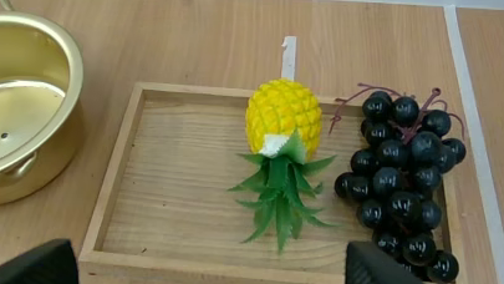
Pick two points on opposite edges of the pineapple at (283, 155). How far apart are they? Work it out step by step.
Real size: about 11.3 cm
Opposite edges: (276, 234), (291, 81)
Size in the image = sqrt((291 - 276)^2 + (234 - 81)^2) = 154 px
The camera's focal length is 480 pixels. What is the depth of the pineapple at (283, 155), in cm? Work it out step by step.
Distance = focal length * real size / size in the image = 480 * 11.3 / 154 = 35.2 cm
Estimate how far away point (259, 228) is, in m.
0.318
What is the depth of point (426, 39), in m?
0.479
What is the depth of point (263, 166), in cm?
33.8
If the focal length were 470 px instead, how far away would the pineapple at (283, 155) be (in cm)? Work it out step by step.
Distance = focal length * real size / size in the image = 470 * 11.3 / 154 = 34.5 cm
